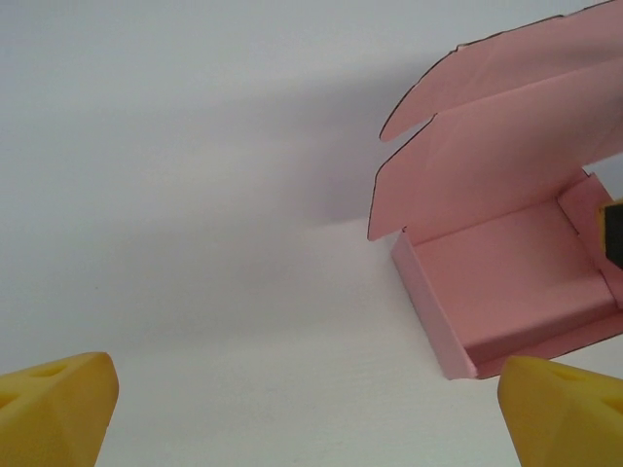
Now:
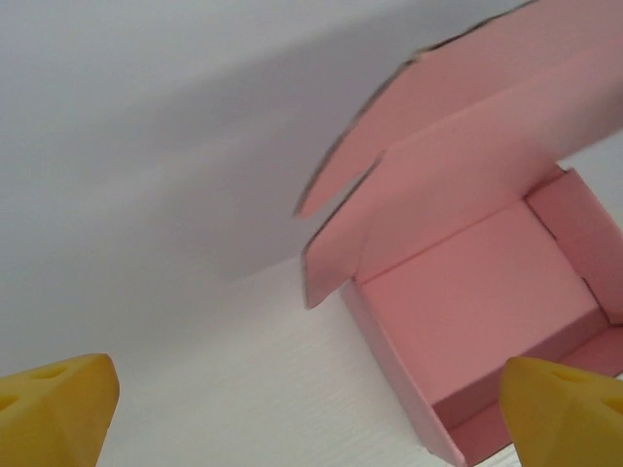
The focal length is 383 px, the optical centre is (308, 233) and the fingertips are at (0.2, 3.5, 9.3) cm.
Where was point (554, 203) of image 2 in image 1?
[578, 203]
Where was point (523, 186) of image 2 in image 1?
[553, 184]
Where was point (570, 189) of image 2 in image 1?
[591, 191]
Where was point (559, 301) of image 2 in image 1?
[577, 284]
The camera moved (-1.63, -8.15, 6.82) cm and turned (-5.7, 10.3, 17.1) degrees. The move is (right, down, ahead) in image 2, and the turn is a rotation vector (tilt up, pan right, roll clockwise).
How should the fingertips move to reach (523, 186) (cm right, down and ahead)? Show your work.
Match in image 1: (553, 184)
Lens distortion: small
With the camera's turn undone = (553, 184) rotated by (5.7, -10.3, -17.1) degrees = (443, 95)
Disparity in y = 95 - 186 = -91 px
Pixels from centre = 95 - 233 = -138 px
Depth = (focal length * move down - pixels from centre * move ahead) / disparity = (383 * (-8.15) - (-138) * 6.82) / (-91) = (-3121.45 - (-941.16)) / (-91) = -2180.29 / (-91) = 24.0 cm
Right of the camera = (x - centre x) * depth / focal length = (523 - 308) * 24.0 / 383 = 13.5 cm
Down from the camera = (y - centre y) * depth / focal length = (186 - 233) * 24.0 / 383 = -2.9 cm
From the fingertips = (right, down, depth) - fingertips = (13.5, -2.9, 24.0) - (0.2, 3.5, 9.3) = (13.3, -6.4, 14.7) cm
Would closing now pinch that exact spot? no
